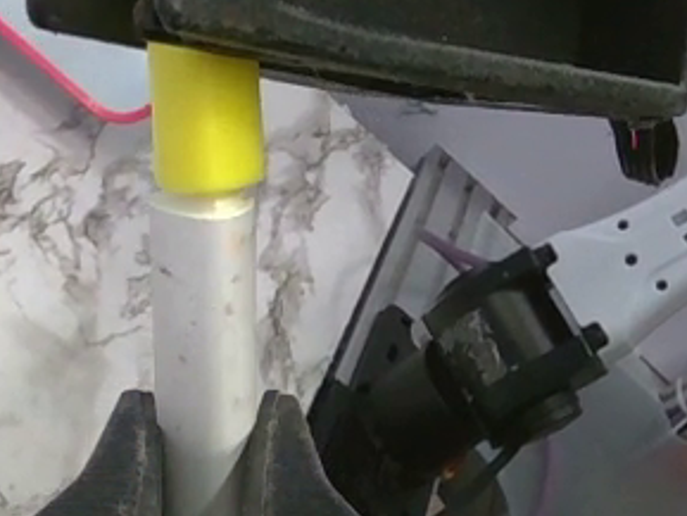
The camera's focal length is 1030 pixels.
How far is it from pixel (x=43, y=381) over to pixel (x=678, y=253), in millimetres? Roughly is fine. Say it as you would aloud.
Three hundred three millimetres
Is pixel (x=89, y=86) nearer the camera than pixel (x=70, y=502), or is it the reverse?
Pixel (x=70, y=502)
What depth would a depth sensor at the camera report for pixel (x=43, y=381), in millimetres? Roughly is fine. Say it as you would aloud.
Four hundred sixty-five millimetres
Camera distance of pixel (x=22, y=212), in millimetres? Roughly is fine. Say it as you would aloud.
Five hundred seventeen millimetres
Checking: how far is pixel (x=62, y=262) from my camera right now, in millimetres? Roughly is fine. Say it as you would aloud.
Five hundred seventeen millimetres
